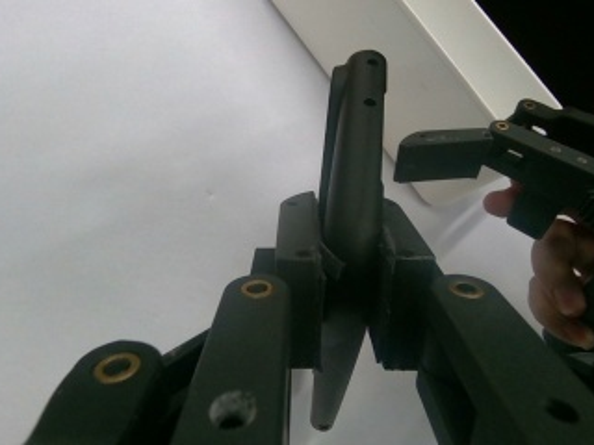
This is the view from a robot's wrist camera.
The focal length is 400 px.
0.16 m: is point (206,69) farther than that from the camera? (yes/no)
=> Yes.
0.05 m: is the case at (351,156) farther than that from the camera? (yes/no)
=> Yes.
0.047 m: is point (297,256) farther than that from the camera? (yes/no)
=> Yes.
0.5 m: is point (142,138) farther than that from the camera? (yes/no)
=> No.
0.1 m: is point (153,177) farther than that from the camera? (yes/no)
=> Yes.
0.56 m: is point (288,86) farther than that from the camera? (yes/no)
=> No.
